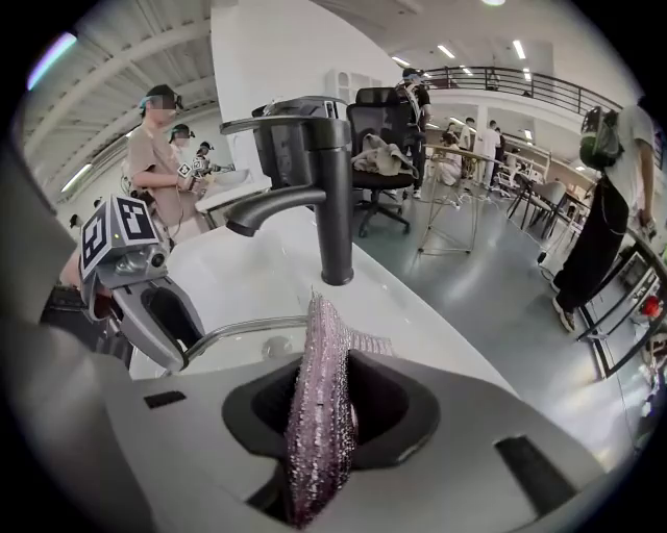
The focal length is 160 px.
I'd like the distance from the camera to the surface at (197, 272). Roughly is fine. 32 centimetres
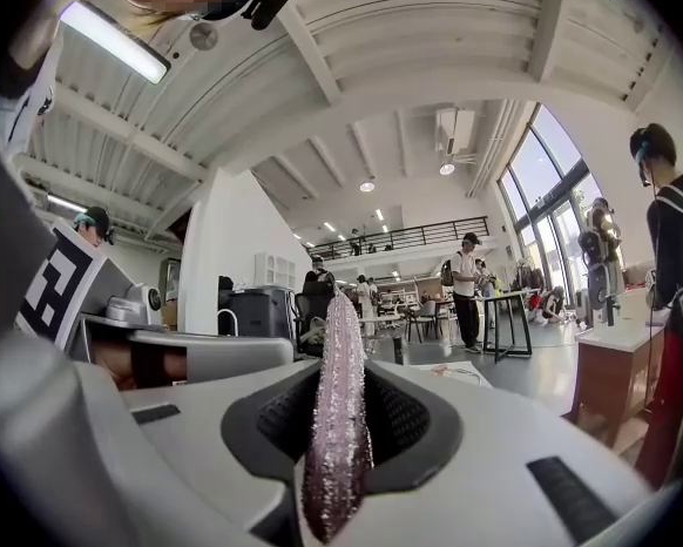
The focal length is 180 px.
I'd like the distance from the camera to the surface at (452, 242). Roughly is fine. 553 centimetres
